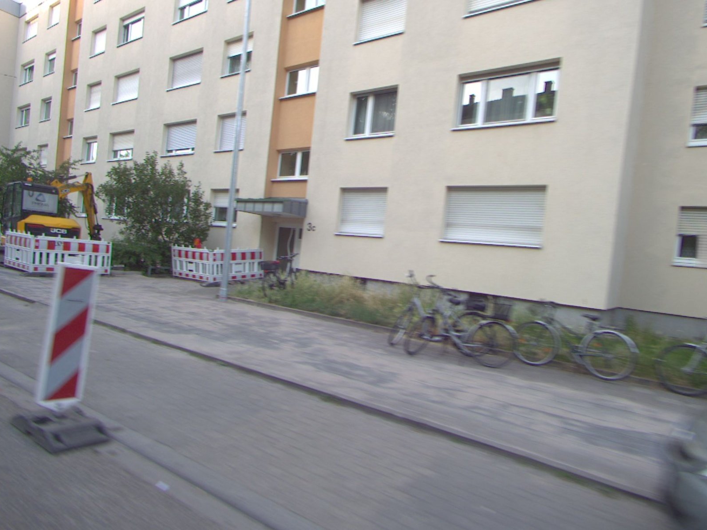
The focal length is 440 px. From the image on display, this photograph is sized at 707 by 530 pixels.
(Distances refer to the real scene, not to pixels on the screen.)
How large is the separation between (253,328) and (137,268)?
29.7 ft

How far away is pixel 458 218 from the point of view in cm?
1117

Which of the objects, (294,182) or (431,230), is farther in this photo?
(294,182)

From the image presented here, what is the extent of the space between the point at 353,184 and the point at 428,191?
2486 mm

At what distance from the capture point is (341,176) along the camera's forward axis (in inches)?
523

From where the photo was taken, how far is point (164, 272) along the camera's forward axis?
15.2 metres

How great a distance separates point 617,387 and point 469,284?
4875 mm

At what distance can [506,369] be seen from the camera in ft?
21.7

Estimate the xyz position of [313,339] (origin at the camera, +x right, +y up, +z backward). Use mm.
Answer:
(-690, -1227, -7437)

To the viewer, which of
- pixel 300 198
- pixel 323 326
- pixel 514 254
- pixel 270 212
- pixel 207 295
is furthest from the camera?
pixel 300 198

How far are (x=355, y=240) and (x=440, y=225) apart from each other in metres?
2.75

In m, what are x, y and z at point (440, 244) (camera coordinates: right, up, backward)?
(2.27, 0.52, -11.25)

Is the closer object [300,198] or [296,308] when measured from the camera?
[296,308]

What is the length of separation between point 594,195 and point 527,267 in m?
1.99

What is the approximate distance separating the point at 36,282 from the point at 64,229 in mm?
3075

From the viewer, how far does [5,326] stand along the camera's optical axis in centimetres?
668

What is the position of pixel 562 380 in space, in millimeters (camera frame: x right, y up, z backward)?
(3051, -1618, -6252)

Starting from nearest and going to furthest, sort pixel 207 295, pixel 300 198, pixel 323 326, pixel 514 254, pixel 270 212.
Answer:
pixel 323 326 → pixel 514 254 → pixel 207 295 → pixel 270 212 → pixel 300 198

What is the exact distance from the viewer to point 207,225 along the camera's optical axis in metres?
15.6

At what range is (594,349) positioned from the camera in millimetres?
6552

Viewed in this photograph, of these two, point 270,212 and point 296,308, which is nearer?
point 296,308

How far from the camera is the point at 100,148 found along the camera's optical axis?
22.9m

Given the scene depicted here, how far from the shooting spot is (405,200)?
39.0ft
